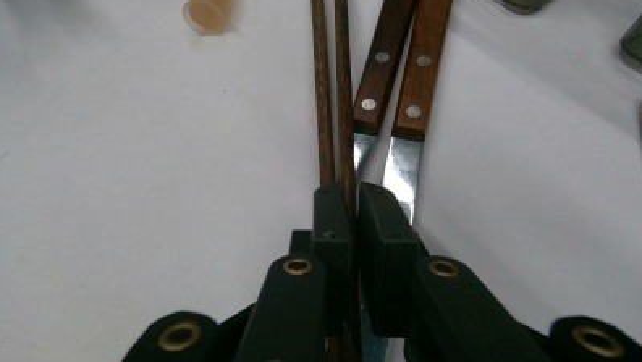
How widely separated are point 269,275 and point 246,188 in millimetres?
78

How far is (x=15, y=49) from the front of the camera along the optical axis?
198mm

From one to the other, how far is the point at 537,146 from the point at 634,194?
0.115 feet

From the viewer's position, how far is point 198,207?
138 mm

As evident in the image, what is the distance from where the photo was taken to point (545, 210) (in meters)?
0.13

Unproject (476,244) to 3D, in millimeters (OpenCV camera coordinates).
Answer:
(54, 22, 123)

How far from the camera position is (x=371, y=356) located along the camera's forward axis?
0.282 ft

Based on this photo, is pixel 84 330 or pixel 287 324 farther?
pixel 84 330

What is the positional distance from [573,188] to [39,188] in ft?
0.71

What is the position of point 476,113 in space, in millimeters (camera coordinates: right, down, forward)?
(65, -28, 148)

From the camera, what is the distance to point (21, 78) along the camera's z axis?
186 millimetres

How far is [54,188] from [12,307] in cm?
5.0

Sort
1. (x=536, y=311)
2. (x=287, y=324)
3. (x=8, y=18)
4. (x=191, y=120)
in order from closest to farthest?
1. (x=287, y=324)
2. (x=536, y=311)
3. (x=191, y=120)
4. (x=8, y=18)

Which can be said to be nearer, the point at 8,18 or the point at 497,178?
the point at 497,178

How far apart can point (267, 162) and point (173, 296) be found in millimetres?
61

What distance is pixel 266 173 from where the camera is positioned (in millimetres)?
143

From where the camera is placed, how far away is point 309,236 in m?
0.09

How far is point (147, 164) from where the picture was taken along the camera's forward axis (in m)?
0.15

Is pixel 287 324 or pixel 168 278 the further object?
pixel 168 278

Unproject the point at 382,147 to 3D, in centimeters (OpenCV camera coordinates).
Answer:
(2.5, -1.3, 14.3)

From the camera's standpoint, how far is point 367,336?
86mm

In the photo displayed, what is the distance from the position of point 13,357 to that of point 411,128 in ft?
0.54

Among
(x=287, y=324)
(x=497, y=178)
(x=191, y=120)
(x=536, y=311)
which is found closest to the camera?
(x=287, y=324)
